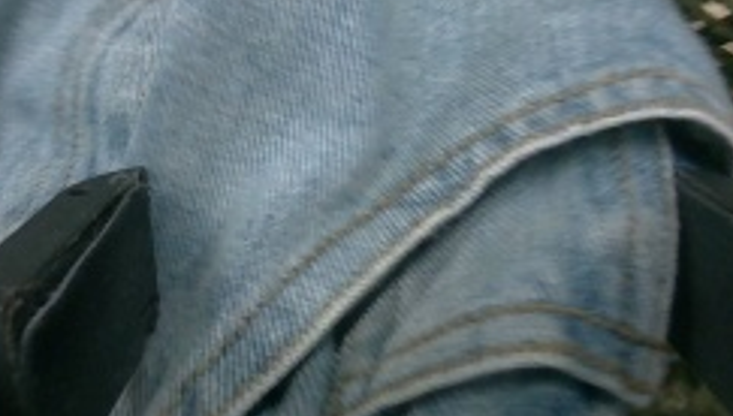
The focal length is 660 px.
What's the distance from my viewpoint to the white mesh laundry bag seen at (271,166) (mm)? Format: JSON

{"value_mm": null}

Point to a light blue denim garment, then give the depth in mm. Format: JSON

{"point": [378, 170], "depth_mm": 90}

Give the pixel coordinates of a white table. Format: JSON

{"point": null}

